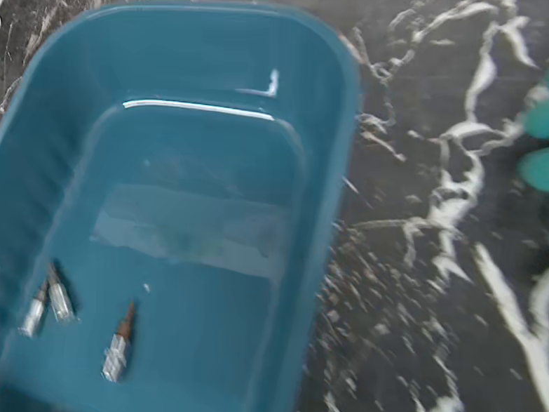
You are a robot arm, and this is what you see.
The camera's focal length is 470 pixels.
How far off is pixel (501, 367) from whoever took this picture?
24 centimetres, roughly.
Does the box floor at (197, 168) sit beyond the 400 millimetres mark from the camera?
nope
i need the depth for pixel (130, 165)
It's 28 centimetres away.
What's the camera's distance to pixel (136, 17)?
Pixel (136, 17) sits about 26 centimetres away.
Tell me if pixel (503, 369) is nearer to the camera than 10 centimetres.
nope
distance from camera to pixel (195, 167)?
Pixel (195, 167) sits about 28 centimetres away.
